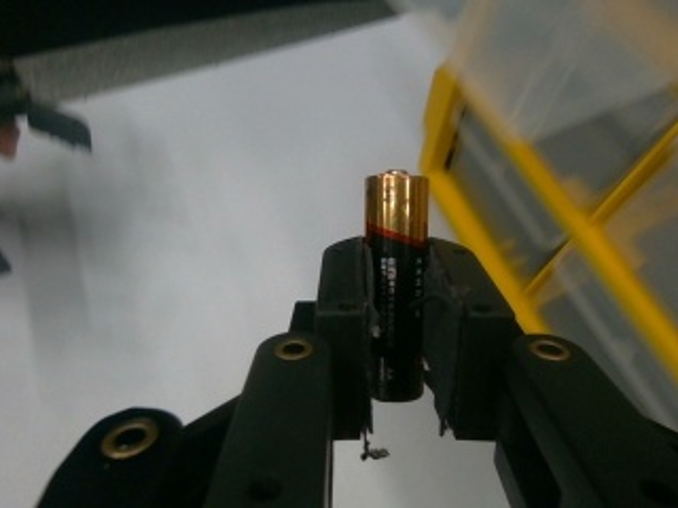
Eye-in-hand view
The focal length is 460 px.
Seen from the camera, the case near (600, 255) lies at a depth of 0.230 meters.
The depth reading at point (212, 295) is 0.347 meters.
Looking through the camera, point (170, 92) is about 0.444 meters away.
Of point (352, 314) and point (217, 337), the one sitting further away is point (217, 337).
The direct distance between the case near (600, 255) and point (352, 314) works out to 0.204 meters.
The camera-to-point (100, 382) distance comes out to 0.315 meters.
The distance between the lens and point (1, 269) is 0.248 meters.
